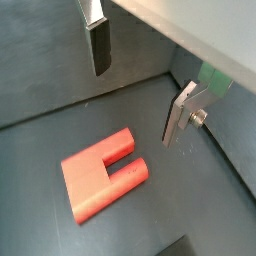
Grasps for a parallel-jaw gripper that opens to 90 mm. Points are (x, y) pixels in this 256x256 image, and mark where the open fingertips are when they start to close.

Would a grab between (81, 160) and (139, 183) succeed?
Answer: No

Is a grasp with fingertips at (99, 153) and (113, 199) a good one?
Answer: No

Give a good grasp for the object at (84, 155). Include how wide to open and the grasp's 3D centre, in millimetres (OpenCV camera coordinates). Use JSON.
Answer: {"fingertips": [[91, 144], [111, 219]], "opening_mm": 87, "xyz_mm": [-34, 52, 215]}

